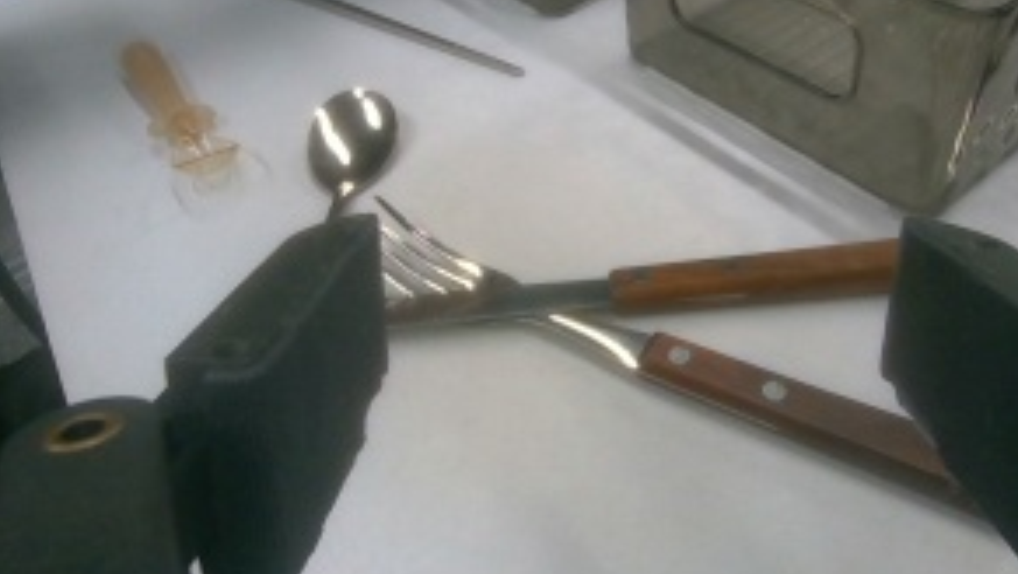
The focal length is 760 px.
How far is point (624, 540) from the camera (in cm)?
18.4
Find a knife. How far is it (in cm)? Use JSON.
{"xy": [848, 271], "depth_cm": 22.4}
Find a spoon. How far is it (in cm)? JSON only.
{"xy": [351, 131], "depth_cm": 30.1}
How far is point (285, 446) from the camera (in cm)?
6.9
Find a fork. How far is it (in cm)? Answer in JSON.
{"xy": [806, 411], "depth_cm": 19.2}
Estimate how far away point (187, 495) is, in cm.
6.4
